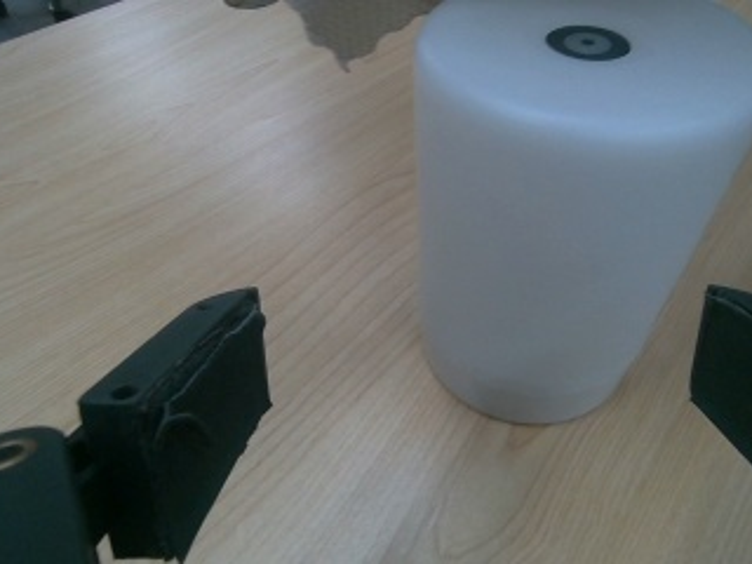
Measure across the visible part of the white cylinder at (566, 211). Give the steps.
True span: about 7.0 cm
Edge pixels: (421, 211), (710, 211)
Span in pixels = 710 - 421 = 289 px
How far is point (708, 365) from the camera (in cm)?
9.3
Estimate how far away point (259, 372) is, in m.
0.093
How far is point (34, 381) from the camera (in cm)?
19.3
